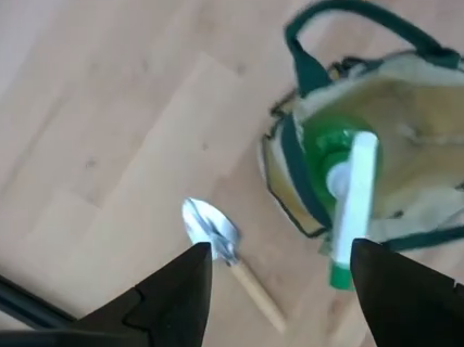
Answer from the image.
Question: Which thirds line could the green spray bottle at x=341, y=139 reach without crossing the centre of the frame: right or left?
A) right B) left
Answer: A

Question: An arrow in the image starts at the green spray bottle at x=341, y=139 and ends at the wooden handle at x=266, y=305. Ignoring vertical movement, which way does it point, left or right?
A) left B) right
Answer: A

